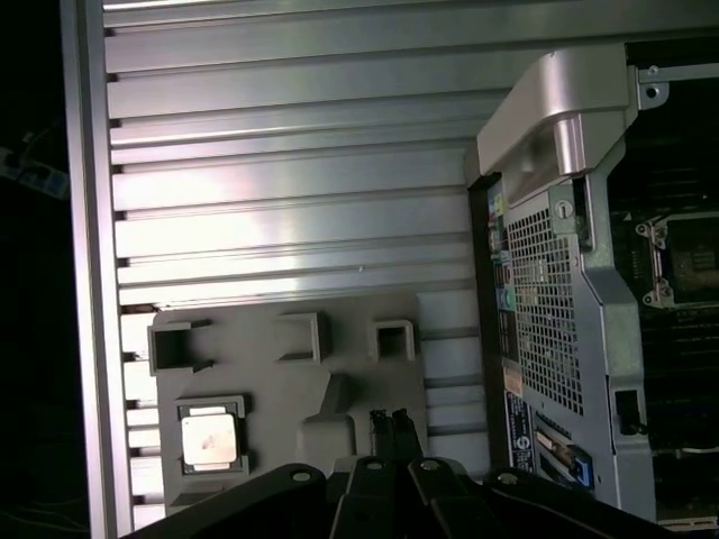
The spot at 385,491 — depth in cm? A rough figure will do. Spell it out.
ten centimetres
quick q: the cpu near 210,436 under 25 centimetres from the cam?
nope
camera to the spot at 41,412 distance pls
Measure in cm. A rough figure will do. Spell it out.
one hundred nineteen centimetres
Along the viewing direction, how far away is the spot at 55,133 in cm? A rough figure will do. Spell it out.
one hundred twenty centimetres
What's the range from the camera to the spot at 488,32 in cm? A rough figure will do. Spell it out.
thirty-seven centimetres
